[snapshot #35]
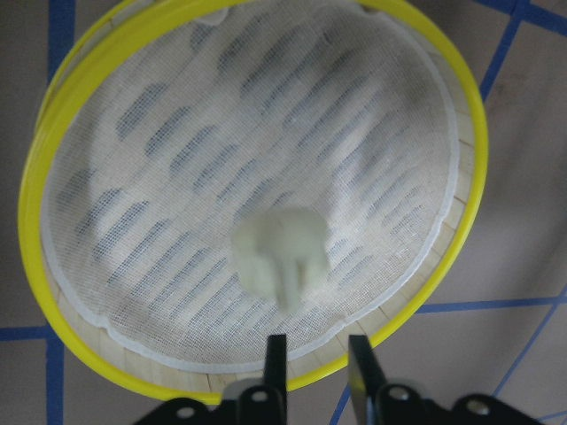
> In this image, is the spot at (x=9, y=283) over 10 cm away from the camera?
yes
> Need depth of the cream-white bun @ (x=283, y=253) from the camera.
22.0 cm
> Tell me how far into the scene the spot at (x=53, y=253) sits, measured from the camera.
18.4 cm
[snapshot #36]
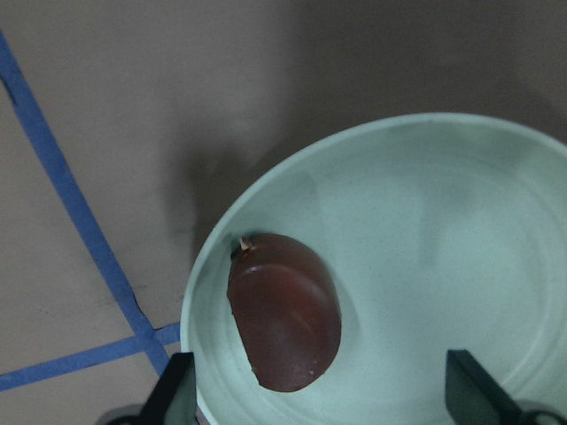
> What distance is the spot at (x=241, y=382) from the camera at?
20.3 cm
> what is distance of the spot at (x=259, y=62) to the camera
15.9 cm
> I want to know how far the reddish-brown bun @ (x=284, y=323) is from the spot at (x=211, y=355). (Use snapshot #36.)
5.5 cm
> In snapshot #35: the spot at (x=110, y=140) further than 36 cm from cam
no
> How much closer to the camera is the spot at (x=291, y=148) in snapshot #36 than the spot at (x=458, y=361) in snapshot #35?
26.5 cm
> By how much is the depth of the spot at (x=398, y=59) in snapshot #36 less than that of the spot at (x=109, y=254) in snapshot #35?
4.1 cm
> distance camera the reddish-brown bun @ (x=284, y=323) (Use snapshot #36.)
15.5 cm
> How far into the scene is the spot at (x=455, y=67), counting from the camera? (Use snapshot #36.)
16.2 cm
